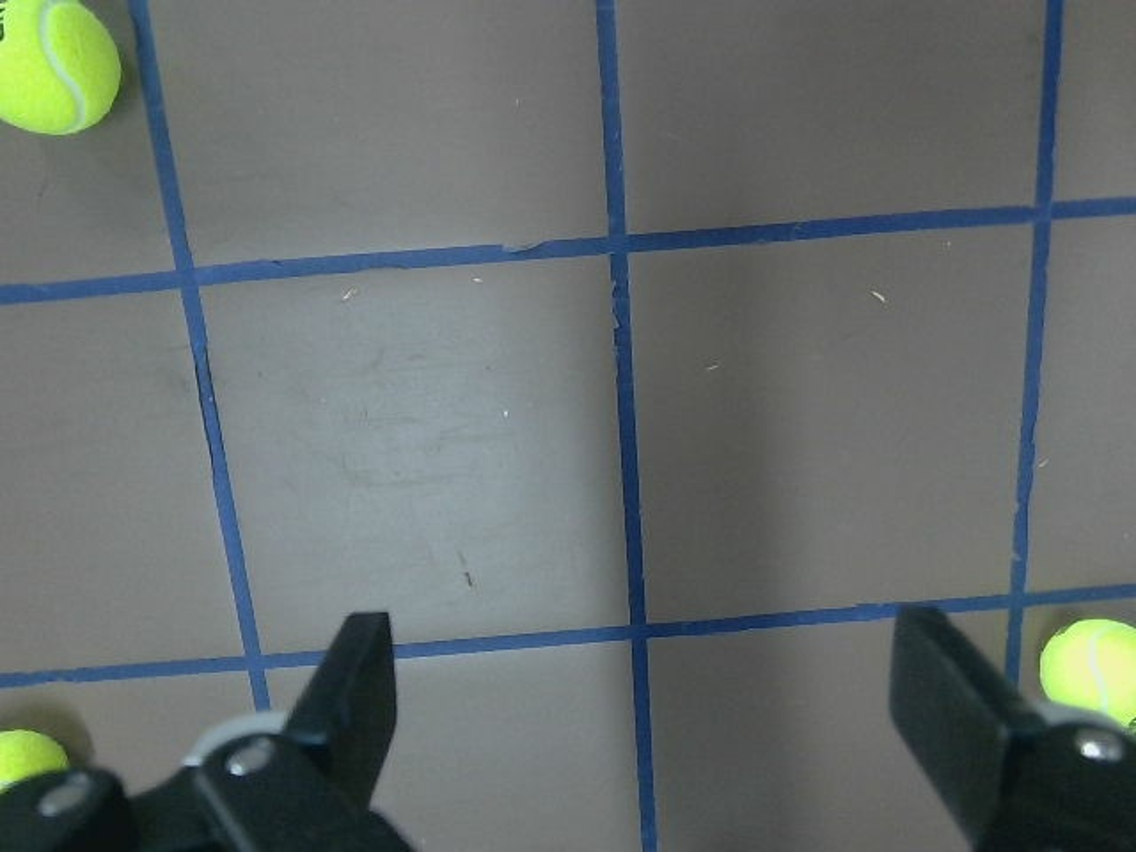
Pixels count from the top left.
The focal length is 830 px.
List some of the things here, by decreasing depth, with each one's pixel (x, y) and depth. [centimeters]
- yellow tennis ball: [23, 753]; 49.0 cm
- yellow tennis ball: [1090, 664]; 48.5 cm
- yellow tennis ball: [59, 66]; 37.8 cm

